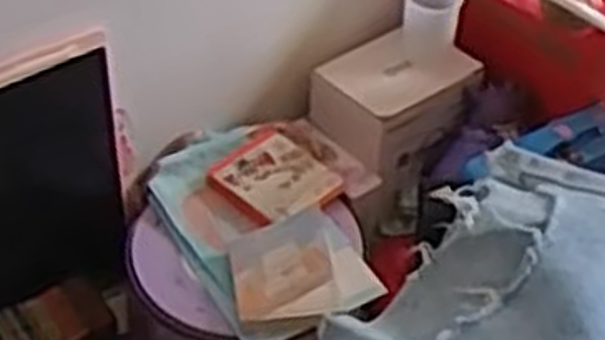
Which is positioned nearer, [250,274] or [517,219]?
[517,219]

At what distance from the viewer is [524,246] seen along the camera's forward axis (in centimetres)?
69.8

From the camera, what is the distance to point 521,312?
26.64 inches

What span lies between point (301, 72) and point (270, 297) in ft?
0.904

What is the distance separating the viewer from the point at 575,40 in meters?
1.089

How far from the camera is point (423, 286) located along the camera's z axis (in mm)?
712

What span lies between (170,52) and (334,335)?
1.443ft

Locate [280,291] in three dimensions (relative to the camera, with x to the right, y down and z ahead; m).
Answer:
(-0.017, 0.097, 0.953)

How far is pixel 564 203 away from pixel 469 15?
1.412ft

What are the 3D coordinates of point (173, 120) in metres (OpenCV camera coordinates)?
(-0.116, -0.046, 1.079)

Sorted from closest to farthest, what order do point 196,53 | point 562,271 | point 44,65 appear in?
point 562,271 < point 44,65 < point 196,53

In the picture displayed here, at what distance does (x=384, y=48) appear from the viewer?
3.732 feet

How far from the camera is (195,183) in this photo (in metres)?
1.075

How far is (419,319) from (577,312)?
9.5 cm

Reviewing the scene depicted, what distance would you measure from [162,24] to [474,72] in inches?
12.18

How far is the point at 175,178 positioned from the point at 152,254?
0.081m

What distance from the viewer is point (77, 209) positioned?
114.1cm

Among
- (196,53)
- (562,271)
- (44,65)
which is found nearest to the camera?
(562,271)

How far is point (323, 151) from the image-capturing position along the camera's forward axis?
1119mm

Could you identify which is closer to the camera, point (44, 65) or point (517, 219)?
point (517, 219)

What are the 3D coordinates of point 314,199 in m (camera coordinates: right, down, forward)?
(0.011, 0.026, 1.043)

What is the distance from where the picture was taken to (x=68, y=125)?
1.098 meters

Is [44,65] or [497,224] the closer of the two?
[497,224]
